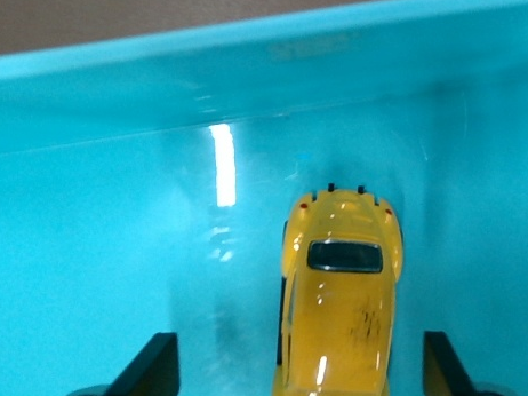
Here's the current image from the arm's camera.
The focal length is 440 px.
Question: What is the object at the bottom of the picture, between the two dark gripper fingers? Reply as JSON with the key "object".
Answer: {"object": "yellow toy car"}

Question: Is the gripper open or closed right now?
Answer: It is open.

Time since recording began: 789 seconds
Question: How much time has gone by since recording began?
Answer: 789 seconds have gone by since recording began.

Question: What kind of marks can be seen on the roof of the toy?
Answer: Dark scuffs or scratches

Question: What side-to-side motion aligns the claw with the yellow beetle car near (337, 314)? Answer in a sentence.
Answer: For the fingers to line up with the yellow beetle car near (337, 314), the hand should shift 0.013 m right.

Question: Tell me the up/down offset of the yellow beetle car near (337, 314) relative to the end effector's line of sight in the wrist image. Answer in a sentence.
Answer: Viewed through the wrist-mounted camera, the yellow beetle car near (337, 314) is displaced vertically from the gripper's boresight by 0.023 m up.

